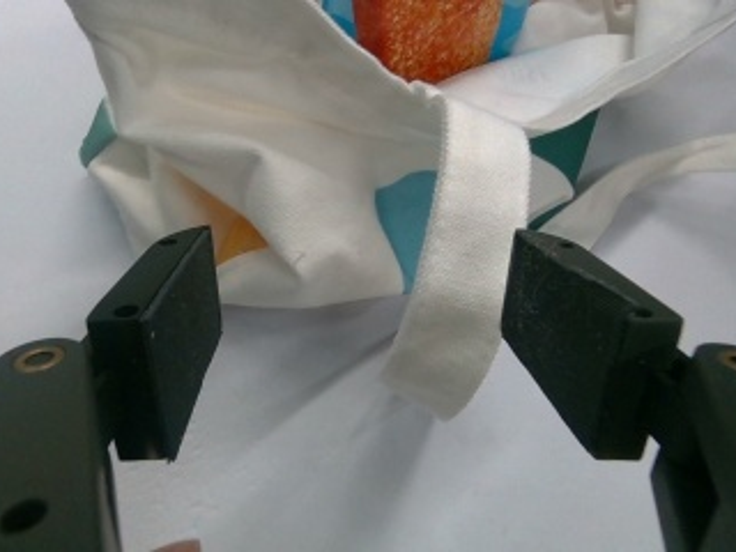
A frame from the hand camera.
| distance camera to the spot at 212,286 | 10.2 cm |
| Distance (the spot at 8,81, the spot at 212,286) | 25.6 cm |
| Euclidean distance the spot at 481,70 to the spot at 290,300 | 15.4 cm |
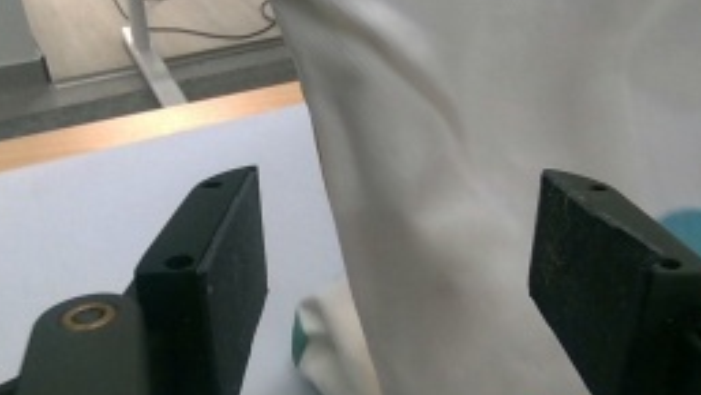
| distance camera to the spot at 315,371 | 25.8 cm |
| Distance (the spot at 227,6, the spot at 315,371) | 205.4 cm |
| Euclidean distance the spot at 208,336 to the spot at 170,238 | 1.7 cm |
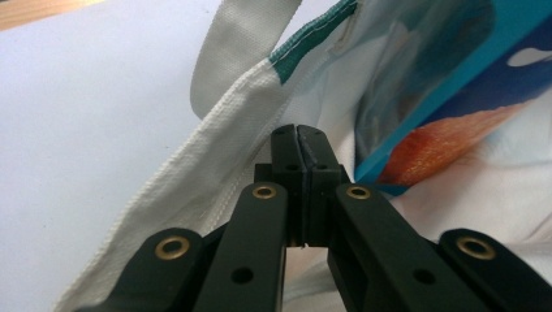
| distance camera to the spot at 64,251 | 15.6 cm |
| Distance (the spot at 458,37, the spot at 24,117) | 24.7 cm |
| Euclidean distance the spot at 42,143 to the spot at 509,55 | 24.1 cm |
